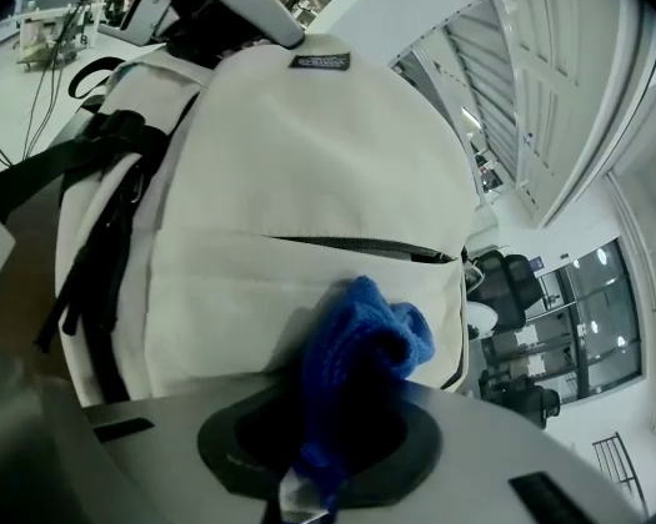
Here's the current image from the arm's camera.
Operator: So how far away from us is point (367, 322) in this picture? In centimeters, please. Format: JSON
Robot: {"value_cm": 8.7}
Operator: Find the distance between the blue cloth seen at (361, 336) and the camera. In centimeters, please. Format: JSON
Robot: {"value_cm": 8.6}
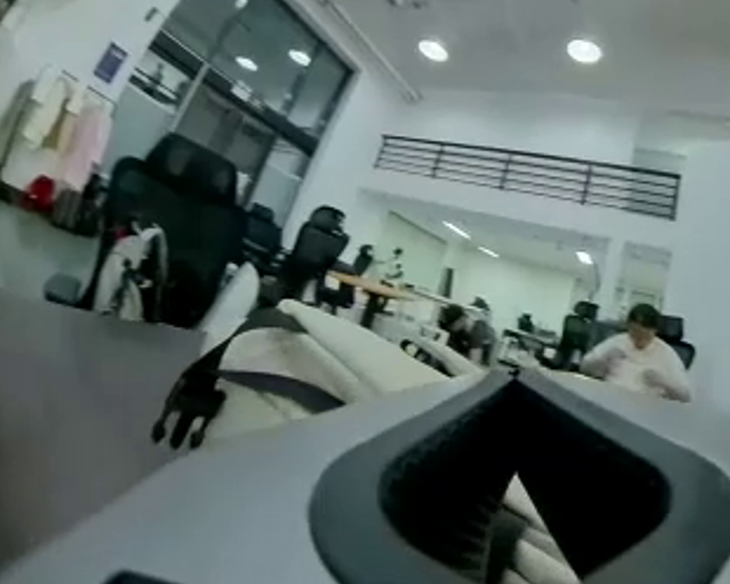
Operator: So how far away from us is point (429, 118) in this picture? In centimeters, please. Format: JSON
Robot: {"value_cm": 675.8}
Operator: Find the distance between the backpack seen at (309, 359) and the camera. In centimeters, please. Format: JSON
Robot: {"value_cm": 23.2}
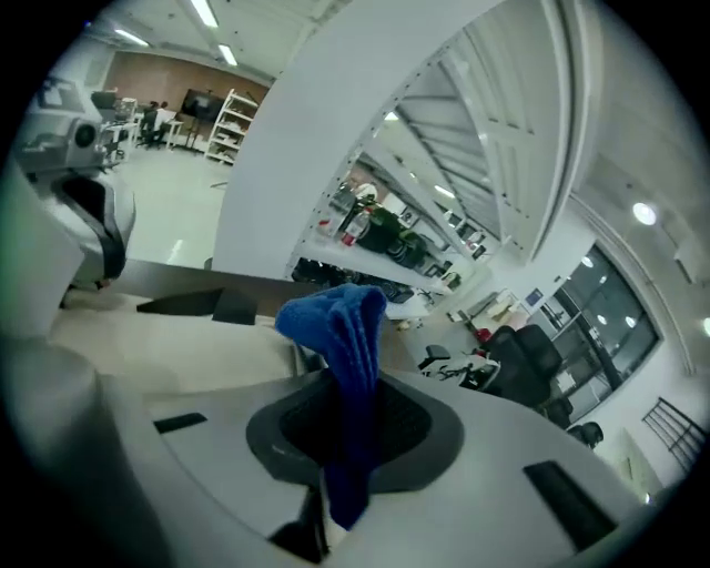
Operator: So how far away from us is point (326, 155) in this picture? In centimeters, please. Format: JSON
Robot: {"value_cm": 31.8}
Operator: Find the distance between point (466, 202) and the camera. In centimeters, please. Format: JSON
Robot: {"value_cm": 142.8}
